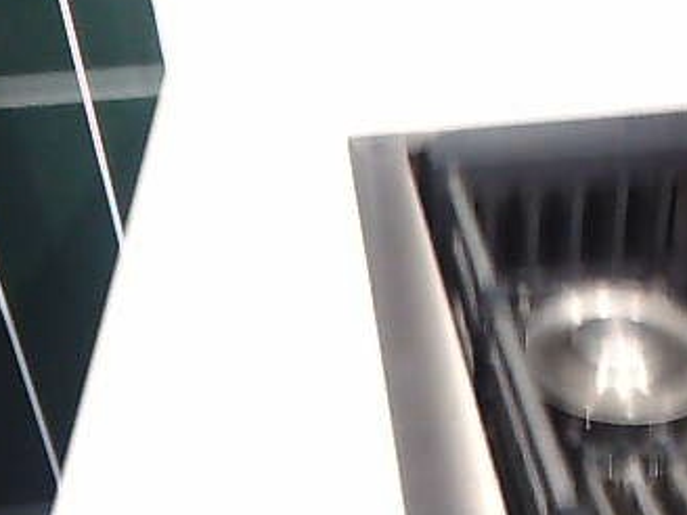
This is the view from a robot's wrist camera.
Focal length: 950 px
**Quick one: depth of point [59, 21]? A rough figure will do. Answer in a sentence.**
Along the camera's viewing axis, point [59, 21] is 53 cm out.

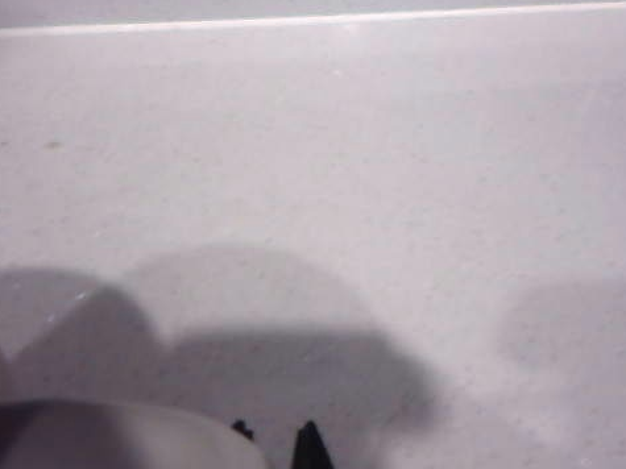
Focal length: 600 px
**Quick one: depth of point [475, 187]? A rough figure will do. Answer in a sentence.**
Along the camera's viewing axis, point [475, 187] is 23 cm out.

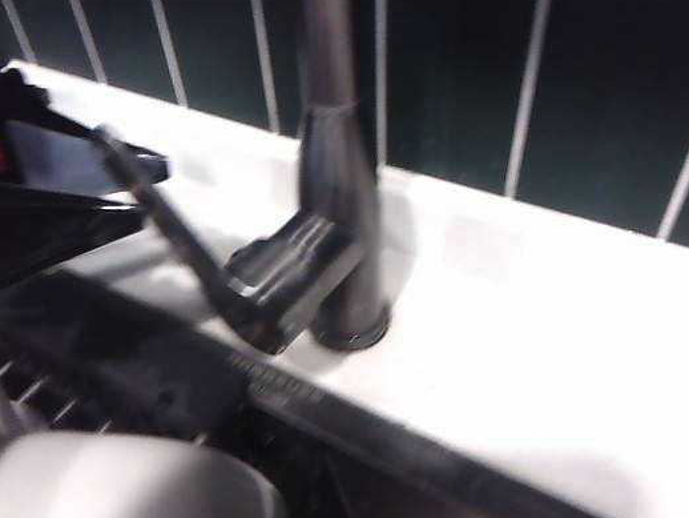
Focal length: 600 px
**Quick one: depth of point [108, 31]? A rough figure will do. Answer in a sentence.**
Along the camera's viewing axis, point [108, 31] is 41 cm out.

